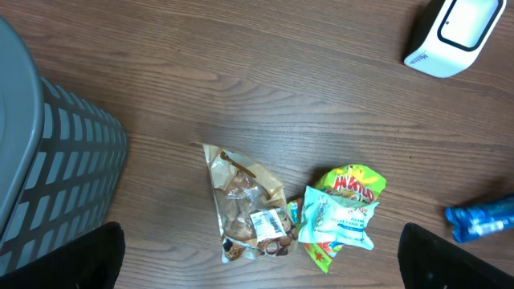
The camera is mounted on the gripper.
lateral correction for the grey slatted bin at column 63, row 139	14.9 cm to the left.
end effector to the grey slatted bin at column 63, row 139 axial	10.9 cm.
